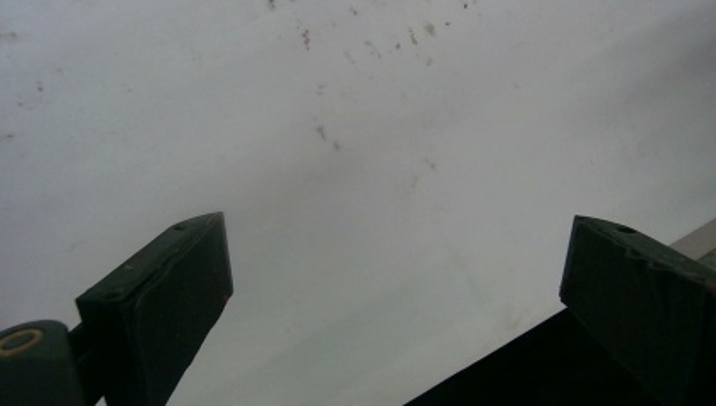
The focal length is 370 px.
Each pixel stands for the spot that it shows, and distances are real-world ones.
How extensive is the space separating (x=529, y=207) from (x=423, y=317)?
89mm

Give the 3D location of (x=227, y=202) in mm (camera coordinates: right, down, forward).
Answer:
(-65, -1, 182)

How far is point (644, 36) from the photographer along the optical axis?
0.688 feet

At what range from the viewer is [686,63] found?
0.712ft

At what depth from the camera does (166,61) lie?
0.17m

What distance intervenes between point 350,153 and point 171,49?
0.10 m

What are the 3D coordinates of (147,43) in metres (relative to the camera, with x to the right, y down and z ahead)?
(-0.096, -0.073, 0.165)

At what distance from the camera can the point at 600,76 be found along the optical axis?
0.21m

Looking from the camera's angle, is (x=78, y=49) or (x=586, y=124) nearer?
(x=78, y=49)

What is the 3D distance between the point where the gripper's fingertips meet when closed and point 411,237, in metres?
0.09

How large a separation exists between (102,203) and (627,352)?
0.20 m

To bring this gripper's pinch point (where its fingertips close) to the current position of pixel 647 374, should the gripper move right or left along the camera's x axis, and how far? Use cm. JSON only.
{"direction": "right", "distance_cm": 4.5}

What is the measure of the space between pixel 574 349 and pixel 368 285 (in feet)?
0.78

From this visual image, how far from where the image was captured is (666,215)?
23.1 cm

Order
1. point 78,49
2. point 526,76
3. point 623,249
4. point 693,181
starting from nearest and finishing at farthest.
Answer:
point 623,249
point 78,49
point 526,76
point 693,181

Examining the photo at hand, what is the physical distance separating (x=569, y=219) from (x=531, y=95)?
0.08 m

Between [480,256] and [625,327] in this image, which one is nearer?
[625,327]

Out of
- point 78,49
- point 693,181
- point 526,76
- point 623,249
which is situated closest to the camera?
point 623,249

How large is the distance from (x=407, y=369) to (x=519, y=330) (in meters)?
0.07

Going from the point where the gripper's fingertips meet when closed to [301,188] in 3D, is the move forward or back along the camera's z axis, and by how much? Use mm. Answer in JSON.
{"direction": "forward", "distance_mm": 74}

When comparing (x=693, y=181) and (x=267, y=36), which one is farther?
(x=693, y=181)

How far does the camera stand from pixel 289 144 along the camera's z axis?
0.18 metres

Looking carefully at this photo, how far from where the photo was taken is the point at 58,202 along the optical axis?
0.553ft

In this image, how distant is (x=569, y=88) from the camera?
20.6 centimetres

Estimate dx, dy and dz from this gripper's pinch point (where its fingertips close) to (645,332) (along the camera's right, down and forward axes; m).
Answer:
(0.045, 0.017, -0.045)

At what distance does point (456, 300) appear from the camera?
0.701 ft

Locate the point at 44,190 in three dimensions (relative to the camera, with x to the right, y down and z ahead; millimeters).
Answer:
(-144, -6, 167)
